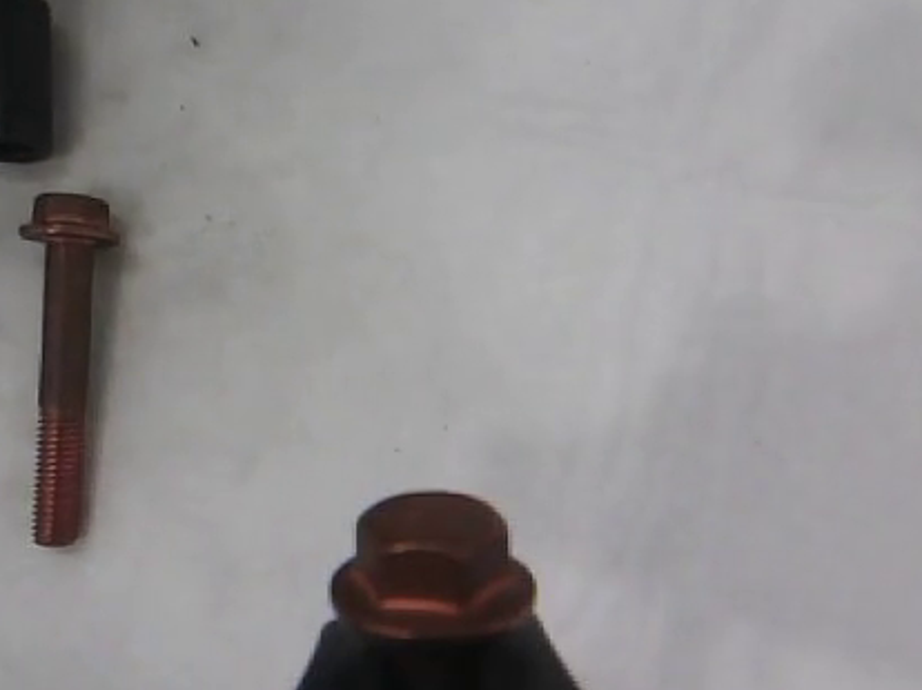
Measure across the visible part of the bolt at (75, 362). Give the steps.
Real size ≈ 7.2 cm
Opposite edges: (68, 193), (82, 525)
Size in the image = √((82 - 68)² + (525 - 193)²) = 332 px
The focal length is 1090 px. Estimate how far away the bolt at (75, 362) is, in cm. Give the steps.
Depth = focal length × real size / size in the image = 1090 × 7.2 / 332 = 23.6 cm
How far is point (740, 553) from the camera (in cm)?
23.0
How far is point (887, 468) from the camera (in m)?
0.230
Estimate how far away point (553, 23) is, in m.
0.243
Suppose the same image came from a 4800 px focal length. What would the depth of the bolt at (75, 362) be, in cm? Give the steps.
Depth = focal length × real size / size in the image = 4800 × 7.2 / 332 = 104.1 cm
